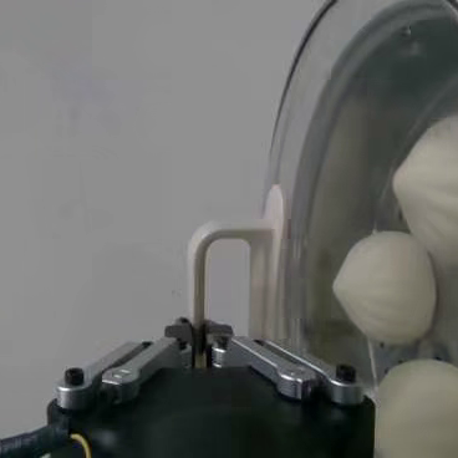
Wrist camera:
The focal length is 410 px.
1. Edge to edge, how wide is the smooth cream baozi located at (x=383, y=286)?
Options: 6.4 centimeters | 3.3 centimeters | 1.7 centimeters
6.4 centimeters
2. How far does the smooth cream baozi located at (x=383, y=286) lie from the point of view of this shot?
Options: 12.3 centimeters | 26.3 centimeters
26.3 centimeters
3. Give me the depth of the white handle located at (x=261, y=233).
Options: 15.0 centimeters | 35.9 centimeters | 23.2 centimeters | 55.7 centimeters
23.2 centimeters
